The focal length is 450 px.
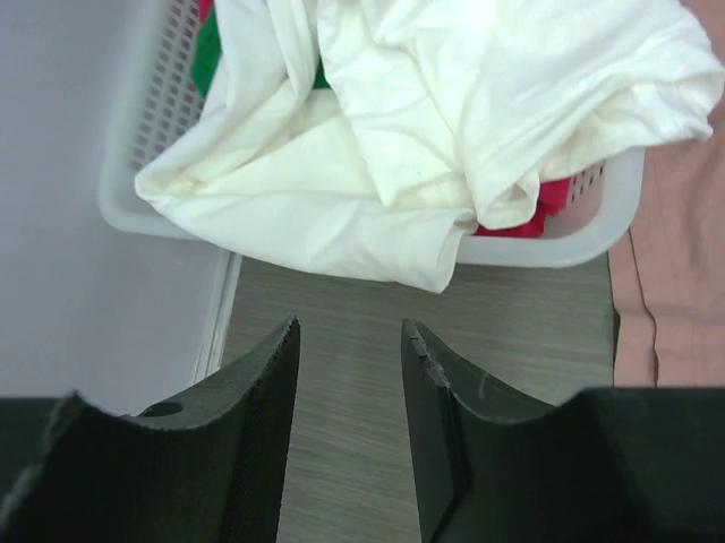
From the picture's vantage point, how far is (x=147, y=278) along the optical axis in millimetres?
375

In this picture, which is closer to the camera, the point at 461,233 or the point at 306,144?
the point at 461,233

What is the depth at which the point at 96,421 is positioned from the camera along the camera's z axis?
36 mm

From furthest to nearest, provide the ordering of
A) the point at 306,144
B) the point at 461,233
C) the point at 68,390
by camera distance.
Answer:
the point at 68,390
the point at 306,144
the point at 461,233

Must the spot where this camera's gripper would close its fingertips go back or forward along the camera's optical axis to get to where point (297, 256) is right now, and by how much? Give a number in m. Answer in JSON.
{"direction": "forward", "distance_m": 0.083}

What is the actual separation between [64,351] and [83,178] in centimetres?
12.5

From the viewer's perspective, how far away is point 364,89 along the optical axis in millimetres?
233

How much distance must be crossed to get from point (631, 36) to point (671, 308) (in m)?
0.16

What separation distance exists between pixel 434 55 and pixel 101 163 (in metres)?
0.26

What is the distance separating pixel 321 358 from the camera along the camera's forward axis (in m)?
0.35

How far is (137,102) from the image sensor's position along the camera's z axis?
0.33 m

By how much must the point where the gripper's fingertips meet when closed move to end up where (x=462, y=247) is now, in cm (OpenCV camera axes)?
(5.2, -3.1, 6.7)

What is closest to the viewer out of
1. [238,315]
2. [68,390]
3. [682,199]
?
[682,199]

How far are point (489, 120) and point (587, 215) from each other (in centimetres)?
6.6

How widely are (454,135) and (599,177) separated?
73mm

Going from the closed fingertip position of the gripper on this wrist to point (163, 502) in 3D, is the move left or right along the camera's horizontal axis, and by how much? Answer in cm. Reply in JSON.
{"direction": "left", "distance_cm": 1.9}

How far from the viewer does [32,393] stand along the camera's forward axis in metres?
0.30

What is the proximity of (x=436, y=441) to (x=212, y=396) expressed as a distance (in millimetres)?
43

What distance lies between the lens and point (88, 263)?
326 mm

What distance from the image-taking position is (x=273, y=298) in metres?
0.37

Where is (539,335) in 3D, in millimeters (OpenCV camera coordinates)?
(118, 41, 297)

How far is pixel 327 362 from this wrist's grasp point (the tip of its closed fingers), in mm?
203

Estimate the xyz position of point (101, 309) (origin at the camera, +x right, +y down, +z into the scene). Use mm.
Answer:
(-201, 27, 339)

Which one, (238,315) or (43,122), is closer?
(43,122)

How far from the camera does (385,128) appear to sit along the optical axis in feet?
0.75

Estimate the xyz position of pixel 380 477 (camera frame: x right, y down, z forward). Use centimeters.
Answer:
(1.2, 14.4, 31.3)

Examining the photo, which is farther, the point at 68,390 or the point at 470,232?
the point at 68,390
